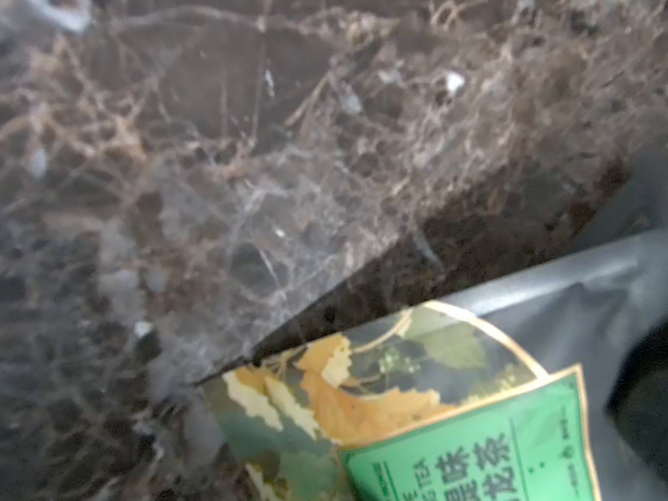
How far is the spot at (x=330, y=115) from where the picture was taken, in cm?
8.5 cm
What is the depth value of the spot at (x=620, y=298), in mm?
88 mm
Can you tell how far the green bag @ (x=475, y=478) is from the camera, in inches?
3.5 in
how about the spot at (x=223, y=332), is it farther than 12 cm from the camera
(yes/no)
No
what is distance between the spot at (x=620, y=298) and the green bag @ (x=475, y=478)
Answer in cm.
4.5 cm
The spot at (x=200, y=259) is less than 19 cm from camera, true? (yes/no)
Yes
